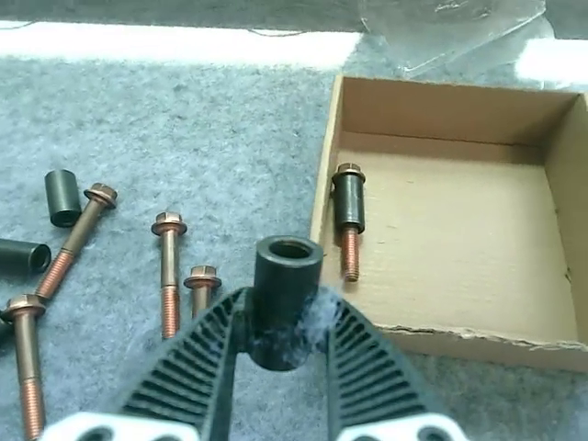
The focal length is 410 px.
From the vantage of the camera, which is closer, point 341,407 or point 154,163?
point 341,407

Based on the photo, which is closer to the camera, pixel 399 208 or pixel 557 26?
pixel 399 208

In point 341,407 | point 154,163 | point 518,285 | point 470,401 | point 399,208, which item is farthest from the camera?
point 154,163

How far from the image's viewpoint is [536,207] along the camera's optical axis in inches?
10.28

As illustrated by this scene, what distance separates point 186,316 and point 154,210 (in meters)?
0.076

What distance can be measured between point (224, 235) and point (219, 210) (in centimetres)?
1.9

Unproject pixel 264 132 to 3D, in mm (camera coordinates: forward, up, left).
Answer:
(298, 64, 29)

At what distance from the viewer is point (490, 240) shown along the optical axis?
0.821 feet

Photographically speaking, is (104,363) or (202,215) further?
(202,215)

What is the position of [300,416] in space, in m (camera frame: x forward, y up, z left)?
(0.204, -0.096, 0.002)

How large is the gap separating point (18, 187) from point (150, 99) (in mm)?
109

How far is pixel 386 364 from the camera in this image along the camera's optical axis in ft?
0.308

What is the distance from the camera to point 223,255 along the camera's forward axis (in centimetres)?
24.9

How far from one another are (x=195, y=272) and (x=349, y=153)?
0.131 meters

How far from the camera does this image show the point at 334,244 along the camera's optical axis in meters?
0.250

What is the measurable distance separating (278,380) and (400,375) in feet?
0.446

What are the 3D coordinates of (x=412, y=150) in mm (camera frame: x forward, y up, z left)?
(286, 49, -74)

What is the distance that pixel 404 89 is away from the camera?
257 mm

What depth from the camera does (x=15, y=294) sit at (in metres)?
0.238

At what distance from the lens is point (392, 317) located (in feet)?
0.745

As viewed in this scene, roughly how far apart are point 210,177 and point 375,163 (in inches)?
4.39

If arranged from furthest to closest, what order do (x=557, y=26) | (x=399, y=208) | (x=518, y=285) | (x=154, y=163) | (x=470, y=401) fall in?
(x=557, y=26)
(x=154, y=163)
(x=399, y=208)
(x=518, y=285)
(x=470, y=401)

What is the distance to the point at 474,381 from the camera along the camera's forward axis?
0.211 meters
